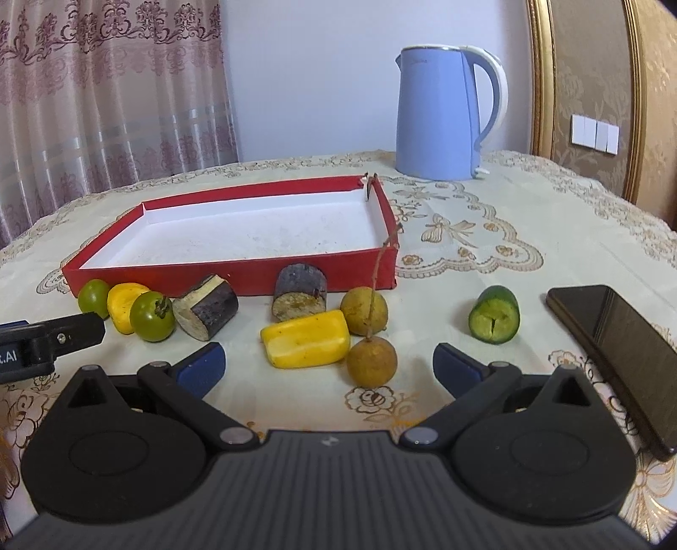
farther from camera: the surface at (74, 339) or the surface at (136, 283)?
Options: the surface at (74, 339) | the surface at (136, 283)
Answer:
the surface at (136, 283)
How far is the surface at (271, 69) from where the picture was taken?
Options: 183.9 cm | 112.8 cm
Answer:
112.8 cm
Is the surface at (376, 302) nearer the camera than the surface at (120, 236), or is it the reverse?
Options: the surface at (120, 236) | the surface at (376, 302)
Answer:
the surface at (376, 302)
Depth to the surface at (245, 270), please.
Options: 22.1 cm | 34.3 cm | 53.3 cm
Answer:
22.1 cm
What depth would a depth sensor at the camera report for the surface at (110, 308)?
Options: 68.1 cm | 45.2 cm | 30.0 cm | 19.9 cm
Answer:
19.9 cm
